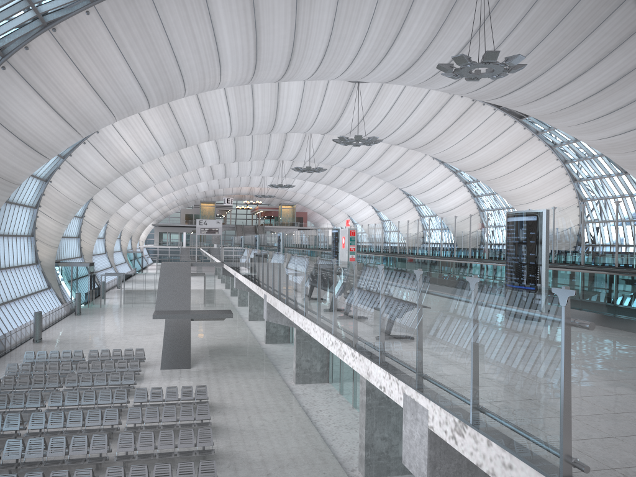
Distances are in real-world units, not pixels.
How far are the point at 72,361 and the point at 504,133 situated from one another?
39785mm

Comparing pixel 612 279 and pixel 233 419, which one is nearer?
pixel 612 279

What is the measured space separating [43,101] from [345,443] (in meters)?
20.7

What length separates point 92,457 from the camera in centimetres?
1583

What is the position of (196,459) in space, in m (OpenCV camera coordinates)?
(-3.48, 6.33, 15.80)

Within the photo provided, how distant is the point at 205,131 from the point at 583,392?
45.3 metres

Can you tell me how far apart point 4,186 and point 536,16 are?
1147 inches

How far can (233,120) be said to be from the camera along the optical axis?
46.8 metres

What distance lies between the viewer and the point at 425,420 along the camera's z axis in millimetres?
4682

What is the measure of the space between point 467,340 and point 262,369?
950 inches

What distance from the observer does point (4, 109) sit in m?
25.1

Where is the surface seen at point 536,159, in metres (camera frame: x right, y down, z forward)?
(20.37, -7.31, 51.24)

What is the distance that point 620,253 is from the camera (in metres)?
10.8

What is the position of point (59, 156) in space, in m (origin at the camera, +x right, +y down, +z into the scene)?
(-19.00, -6.00, 40.45)

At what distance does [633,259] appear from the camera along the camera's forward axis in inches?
411

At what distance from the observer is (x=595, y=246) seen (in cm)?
1141

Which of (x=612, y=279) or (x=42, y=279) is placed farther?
(x=42, y=279)

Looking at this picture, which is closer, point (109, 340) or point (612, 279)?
point (612, 279)

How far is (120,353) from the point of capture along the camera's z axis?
27039 millimetres

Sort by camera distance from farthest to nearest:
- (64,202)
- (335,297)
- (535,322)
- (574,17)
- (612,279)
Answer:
(64,202) > (574,17) > (612,279) > (335,297) > (535,322)

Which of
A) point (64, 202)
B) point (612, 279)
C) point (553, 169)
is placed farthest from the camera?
point (553, 169)

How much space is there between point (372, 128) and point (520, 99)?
16.7 metres

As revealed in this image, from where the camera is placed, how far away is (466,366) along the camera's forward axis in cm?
398
